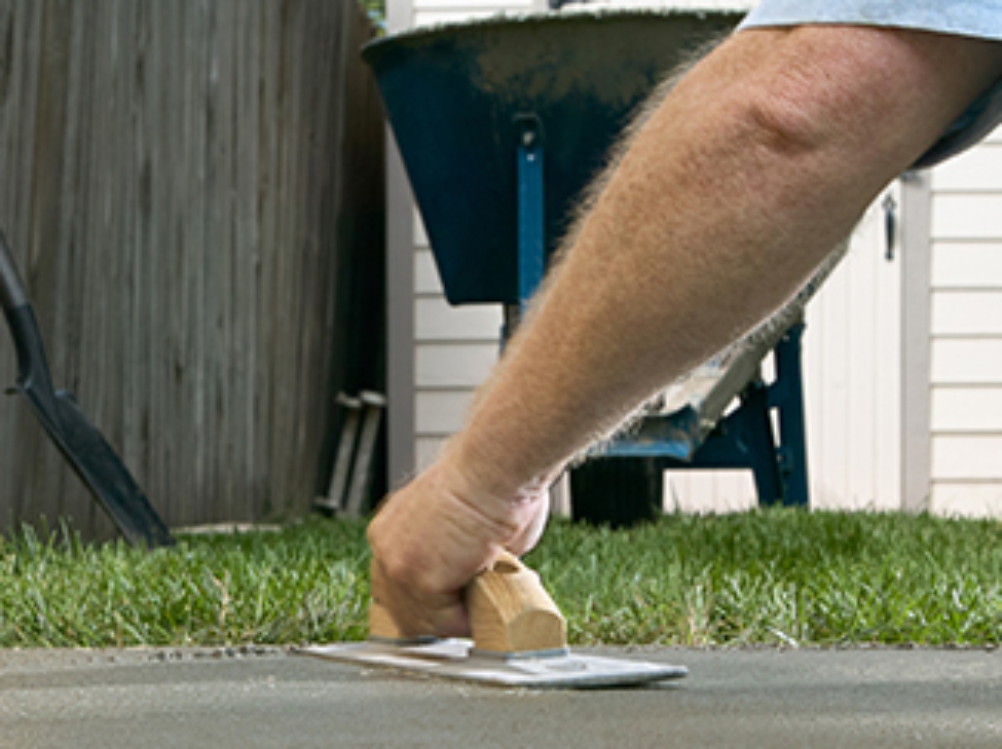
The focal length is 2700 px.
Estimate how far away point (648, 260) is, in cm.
194.5
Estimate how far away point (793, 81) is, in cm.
186.6
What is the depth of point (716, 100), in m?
1.900
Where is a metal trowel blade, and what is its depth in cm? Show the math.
Location: (497, 664)
Edge pixels: (303, 648), (682, 676)
Apparent span = √((682 − 303)² + (676 − 648)²) = 380 px
Physical span ≈ 30.8 cm
Depth = focal length × physical span / apparent span = 2700 × 30.8 / 380 = 218.8 cm
